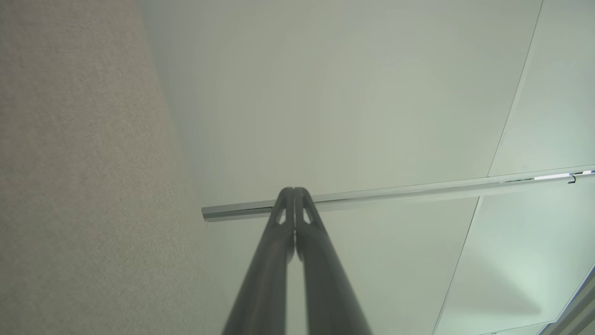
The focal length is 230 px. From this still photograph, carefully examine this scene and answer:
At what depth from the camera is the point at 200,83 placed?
0.591m

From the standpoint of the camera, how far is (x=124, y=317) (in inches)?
7.70

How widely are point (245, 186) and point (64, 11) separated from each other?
0.597 metres

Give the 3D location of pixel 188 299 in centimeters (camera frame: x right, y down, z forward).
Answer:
(-15.6, 17.5, 31.8)

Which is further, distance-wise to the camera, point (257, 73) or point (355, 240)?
point (355, 240)

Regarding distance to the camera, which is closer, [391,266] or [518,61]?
[518,61]

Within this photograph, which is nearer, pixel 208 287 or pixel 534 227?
pixel 208 287

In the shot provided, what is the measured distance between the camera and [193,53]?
21.99 inches

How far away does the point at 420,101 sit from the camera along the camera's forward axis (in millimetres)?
667

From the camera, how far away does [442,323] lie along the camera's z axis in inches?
45.21

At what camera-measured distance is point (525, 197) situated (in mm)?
842

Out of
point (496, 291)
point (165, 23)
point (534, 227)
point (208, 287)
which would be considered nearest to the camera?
point (208, 287)

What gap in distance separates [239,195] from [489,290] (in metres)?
1.274

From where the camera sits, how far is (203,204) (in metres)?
0.752

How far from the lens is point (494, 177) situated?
794 millimetres

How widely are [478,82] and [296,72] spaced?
1.768ft

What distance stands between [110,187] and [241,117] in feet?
1.568

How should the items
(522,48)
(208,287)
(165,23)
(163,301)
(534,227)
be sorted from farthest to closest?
1. (534,227)
2. (522,48)
3. (165,23)
4. (208,287)
5. (163,301)

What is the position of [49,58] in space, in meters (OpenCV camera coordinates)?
(-0.178, -0.085, 0.149)

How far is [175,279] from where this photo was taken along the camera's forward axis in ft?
0.947

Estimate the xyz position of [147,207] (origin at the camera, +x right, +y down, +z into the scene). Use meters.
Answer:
(-0.167, 0.034, 0.249)

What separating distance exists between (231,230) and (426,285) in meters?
0.903

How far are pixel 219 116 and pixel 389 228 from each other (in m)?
0.714
